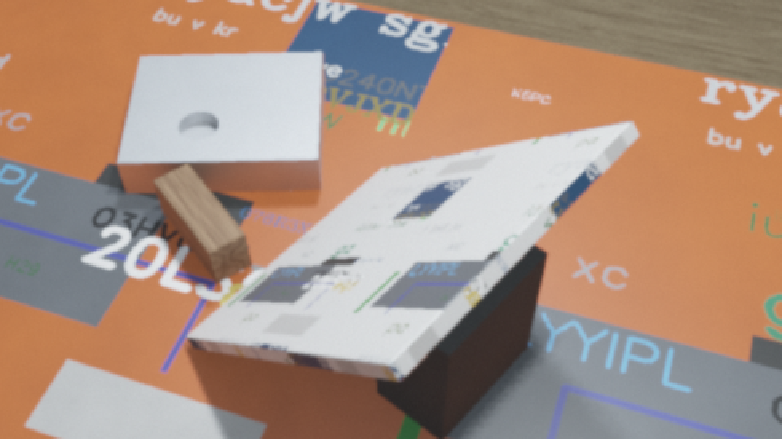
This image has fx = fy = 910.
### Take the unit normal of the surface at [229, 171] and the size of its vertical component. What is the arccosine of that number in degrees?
90

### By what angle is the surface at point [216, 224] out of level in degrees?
0

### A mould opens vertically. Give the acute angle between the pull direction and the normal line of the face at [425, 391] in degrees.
90

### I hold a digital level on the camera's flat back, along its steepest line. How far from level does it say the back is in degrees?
40

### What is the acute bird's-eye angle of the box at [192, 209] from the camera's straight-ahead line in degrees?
36

